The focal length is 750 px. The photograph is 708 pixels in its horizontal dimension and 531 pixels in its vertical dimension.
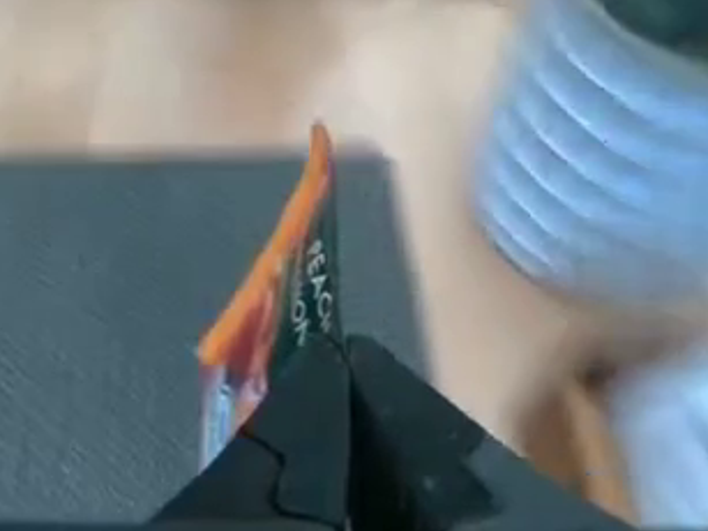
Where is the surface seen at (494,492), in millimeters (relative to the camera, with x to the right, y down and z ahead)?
(12, 20, 67)

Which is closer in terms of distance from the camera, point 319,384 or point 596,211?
point 319,384

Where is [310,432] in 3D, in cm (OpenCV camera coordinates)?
(-0.5, 1.7, 7.7)

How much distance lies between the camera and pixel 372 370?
0.311 ft

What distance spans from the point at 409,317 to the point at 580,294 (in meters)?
0.07

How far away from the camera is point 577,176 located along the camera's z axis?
0.941ft

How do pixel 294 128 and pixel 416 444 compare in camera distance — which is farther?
pixel 294 128

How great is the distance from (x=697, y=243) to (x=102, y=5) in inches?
12.41

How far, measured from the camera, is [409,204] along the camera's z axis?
35.3 cm

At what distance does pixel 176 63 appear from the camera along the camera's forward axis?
0.38m

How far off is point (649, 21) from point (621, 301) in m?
0.13

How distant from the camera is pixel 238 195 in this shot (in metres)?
0.34

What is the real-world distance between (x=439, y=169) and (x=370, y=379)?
0.930 ft

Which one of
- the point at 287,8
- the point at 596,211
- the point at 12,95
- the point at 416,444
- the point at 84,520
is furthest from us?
the point at 287,8

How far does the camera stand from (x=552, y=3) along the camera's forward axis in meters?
0.27

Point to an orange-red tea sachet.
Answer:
(277, 298)

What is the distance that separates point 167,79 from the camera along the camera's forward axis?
1.234 ft

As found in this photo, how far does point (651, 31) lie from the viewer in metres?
0.24
